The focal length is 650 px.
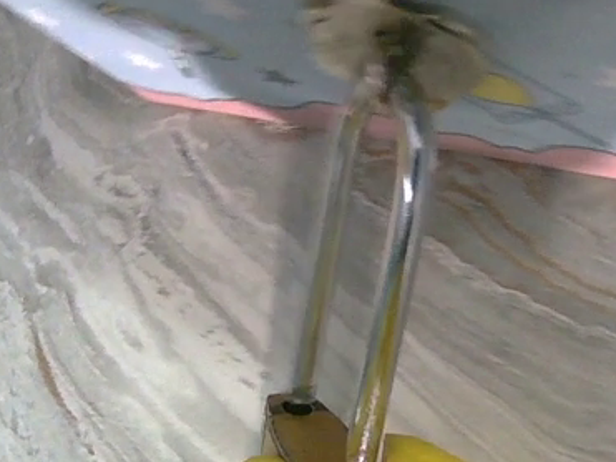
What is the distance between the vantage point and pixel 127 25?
0.10 m

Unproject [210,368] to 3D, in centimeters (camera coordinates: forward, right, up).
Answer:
(12.8, -1.9, -2.7)

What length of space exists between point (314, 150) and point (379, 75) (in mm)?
47

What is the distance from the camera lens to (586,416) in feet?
0.32

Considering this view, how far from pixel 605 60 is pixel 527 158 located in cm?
4.4

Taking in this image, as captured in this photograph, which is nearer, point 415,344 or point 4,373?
point 415,344

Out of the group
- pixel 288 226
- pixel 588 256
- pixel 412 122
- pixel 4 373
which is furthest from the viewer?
pixel 4 373

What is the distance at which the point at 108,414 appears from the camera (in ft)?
0.45

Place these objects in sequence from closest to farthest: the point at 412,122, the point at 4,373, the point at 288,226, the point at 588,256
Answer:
the point at 412,122 → the point at 588,256 → the point at 288,226 → the point at 4,373

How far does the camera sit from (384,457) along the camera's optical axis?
87mm

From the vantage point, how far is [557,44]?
0.212ft

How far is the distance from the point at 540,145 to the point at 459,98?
1.8cm

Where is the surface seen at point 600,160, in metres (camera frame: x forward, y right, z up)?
(0.097, 0.044, 0.011)

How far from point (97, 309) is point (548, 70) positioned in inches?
4.27

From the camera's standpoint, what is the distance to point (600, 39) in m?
0.06

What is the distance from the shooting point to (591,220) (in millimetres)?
105

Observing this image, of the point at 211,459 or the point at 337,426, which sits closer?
the point at 337,426

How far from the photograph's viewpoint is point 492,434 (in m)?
0.10

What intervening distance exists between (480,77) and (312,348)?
58mm

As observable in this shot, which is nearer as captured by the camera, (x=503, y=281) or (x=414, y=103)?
(x=414, y=103)

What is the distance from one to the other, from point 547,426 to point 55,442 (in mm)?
101

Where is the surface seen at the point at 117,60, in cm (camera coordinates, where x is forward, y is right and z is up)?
(12.0, -3.5, 3.1)

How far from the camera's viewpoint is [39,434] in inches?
5.59
